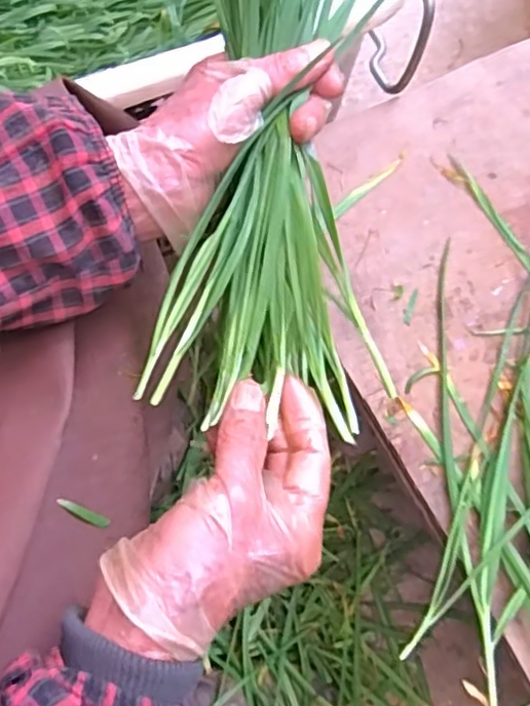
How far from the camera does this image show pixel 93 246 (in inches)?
12.98

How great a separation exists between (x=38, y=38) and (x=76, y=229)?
0.351 meters

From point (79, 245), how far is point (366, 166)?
301 millimetres

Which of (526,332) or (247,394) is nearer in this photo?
(247,394)

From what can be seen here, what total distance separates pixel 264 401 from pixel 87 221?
0.131 m

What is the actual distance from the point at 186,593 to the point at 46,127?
0.751ft

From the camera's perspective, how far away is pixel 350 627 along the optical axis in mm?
663

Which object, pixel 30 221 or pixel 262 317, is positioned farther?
pixel 262 317

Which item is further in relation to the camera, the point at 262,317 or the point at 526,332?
the point at 526,332

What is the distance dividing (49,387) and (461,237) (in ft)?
1.124

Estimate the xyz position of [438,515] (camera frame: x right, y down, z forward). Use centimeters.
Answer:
(11.4, 10.7, 46.2)

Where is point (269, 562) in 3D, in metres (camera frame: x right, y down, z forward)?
(0.000, 0.093, 0.300)

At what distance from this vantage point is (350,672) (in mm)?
655

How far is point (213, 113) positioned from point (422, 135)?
280 mm

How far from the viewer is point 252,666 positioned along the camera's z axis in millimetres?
622

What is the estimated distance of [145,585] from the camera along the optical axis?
0.280 metres

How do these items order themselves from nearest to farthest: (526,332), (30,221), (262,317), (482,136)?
(30,221) < (262,317) < (526,332) < (482,136)

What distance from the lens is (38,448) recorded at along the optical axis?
1.160 ft

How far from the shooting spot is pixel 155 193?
1.093 feet

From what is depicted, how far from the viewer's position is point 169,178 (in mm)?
331

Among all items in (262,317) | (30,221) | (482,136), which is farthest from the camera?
(482,136)

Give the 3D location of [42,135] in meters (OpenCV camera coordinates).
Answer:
(-0.113, -0.111, 0.305)

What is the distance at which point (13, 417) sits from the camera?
37.2cm
